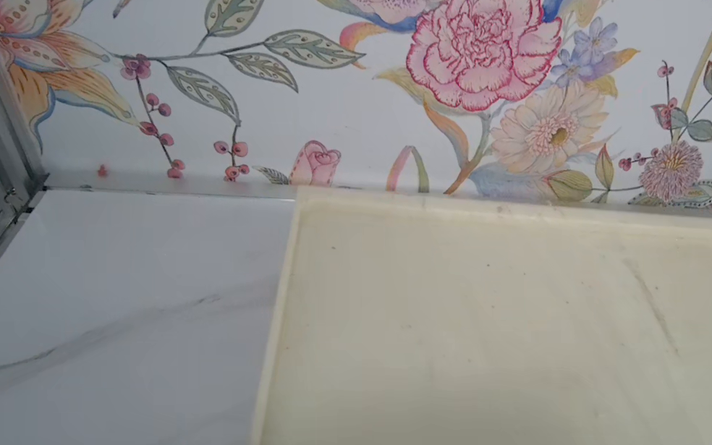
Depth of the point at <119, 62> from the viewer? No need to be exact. ~20 inches
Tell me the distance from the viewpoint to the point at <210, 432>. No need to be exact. ~14 inches
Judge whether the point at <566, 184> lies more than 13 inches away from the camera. yes
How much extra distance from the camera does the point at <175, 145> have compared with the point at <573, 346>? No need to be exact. ~16 inches
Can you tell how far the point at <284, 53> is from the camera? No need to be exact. ~19 inches
